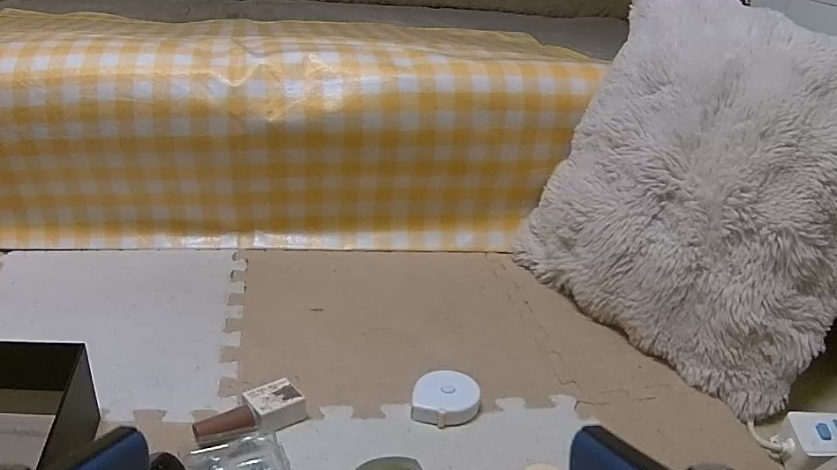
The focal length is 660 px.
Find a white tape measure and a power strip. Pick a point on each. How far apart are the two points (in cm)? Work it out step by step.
White tape measure: at (446, 396), depth: about 49.9 cm
Power strip: at (835, 436), depth: about 43.9 cm
Gap in the image plane: about 33.9 cm
Depth gap = 49.9 - 43.9 = 6.0 cm
Total distance = sqrt(gap in the image plane^2 + depth gap^2) = sqrt(33.9^2 + 6.0^2) = 34.4 cm
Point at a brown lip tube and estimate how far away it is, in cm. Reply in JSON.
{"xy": [223, 422], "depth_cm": 45.8}
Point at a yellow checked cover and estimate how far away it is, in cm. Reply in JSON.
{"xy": [245, 133], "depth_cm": 65.7}
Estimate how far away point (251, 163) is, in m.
0.682
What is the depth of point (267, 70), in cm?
64.7
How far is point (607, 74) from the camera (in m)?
0.673
